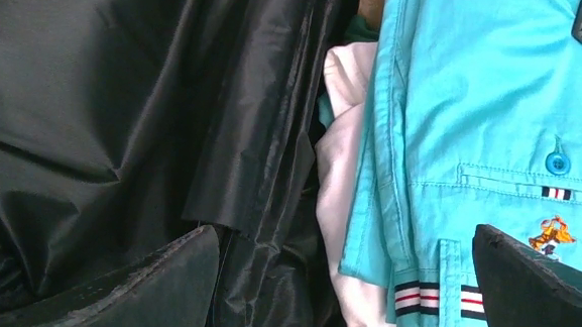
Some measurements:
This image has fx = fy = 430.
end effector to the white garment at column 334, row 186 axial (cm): 12
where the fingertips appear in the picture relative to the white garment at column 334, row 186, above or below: below
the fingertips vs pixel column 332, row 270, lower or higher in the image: higher
